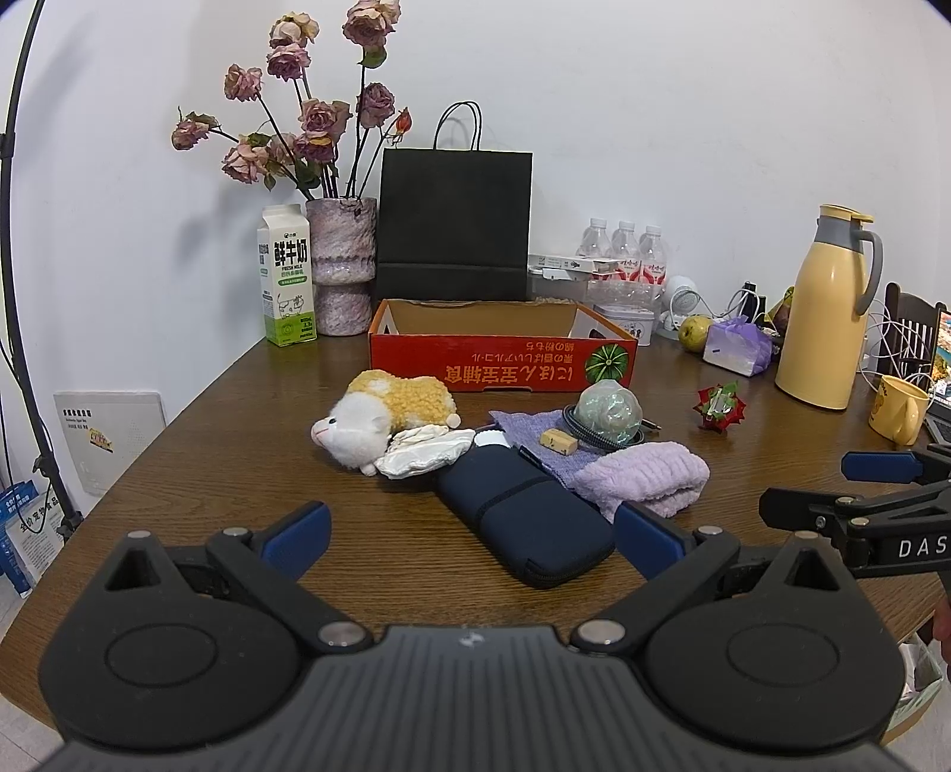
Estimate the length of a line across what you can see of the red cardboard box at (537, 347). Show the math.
Actual span ≈ 32.1 cm
Edge pixels: (369, 345), (636, 349)
Apparent span = √((636 - 369)² + (349 - 345)²) = 267 px
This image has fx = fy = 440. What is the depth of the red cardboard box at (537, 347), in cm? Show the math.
Distance = focal length × actual span / apparent span = 440 × 32.1 / 267 = 52.9 cm
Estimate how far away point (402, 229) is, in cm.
69.2
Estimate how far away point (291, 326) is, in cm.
68.1
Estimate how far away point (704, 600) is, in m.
0.072
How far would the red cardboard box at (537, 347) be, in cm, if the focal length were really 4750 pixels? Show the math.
Distance = focal length × actual span / apparent span = 4750 × 32.1 / 267 = 571.1 cm
